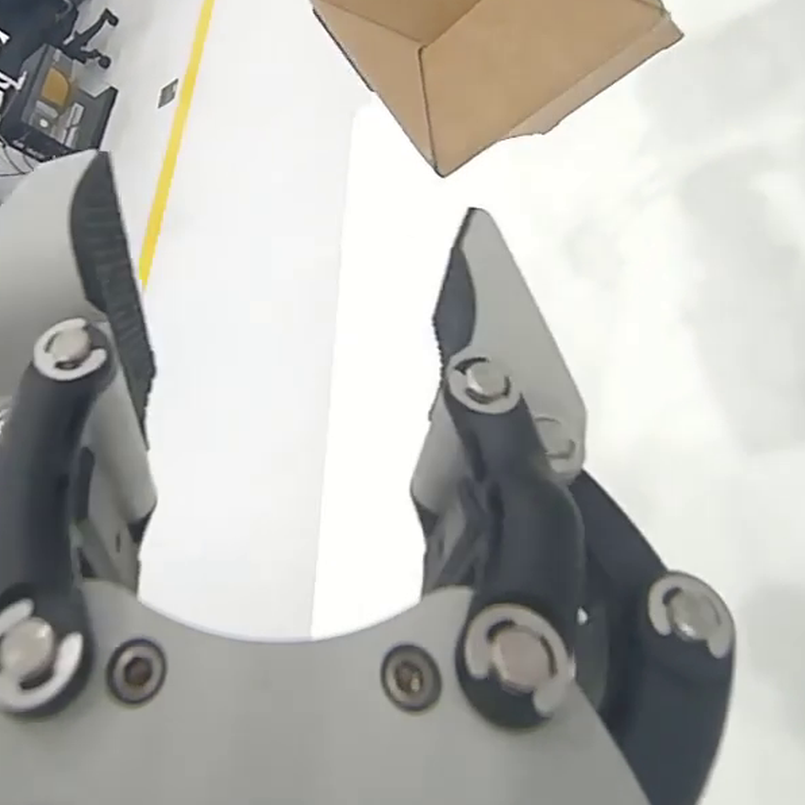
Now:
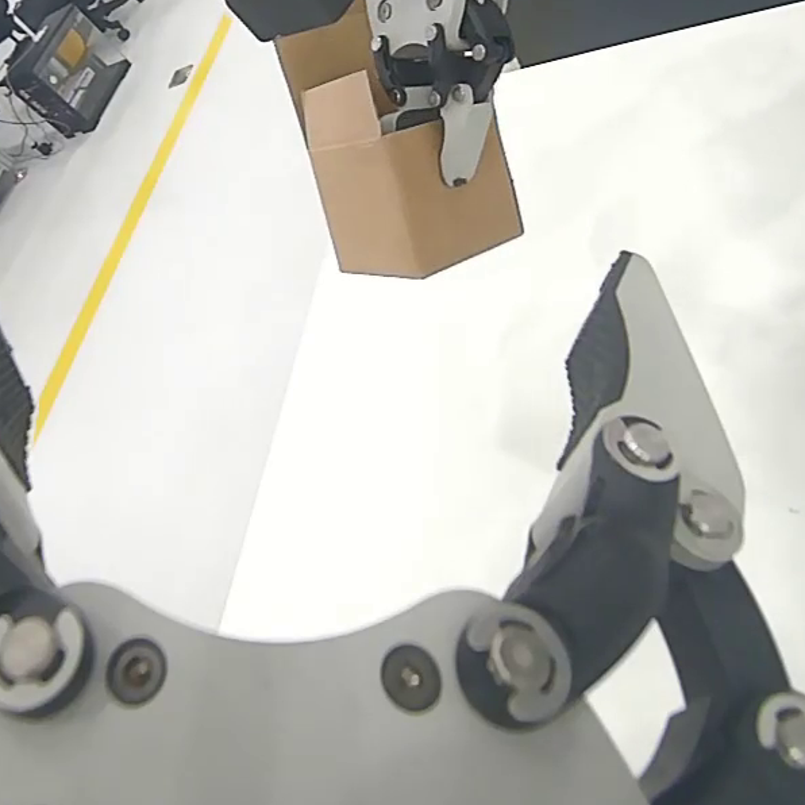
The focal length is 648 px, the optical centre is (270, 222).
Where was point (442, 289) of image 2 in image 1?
hidden
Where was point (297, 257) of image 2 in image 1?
[320, 259]
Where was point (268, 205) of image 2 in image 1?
[280, 211]
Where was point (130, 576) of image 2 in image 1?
[215, 618]
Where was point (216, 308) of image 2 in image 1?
[249, 327]
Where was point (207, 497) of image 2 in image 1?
[277, 525]
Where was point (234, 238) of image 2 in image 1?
[252, 250]
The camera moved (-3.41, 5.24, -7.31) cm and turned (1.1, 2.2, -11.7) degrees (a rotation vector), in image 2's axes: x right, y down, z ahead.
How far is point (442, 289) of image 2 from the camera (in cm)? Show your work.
Match in image 1: hidden, so can't triangulate
Depth ~ 69.6 cm
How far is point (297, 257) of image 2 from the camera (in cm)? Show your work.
Match in image 1: (320, 259)
Lens distortion: small
With the camera's turn undone = (320, 259) rotated by (-1.1, -2.2, 11.7) degrees = (285, 278)
Disparity in y = 278 - 257 = 21 px
Pixels from centre = 278 - 222 = 56 px
Depth = (focal length * move down - pixels from centre * move ahead) / disparity = (648 * 5.24 - 56 * (-7.31)) / 21 = (3395.52 - (-409.36)) / 21 = 3804.88 / 21 = 181.2 cm
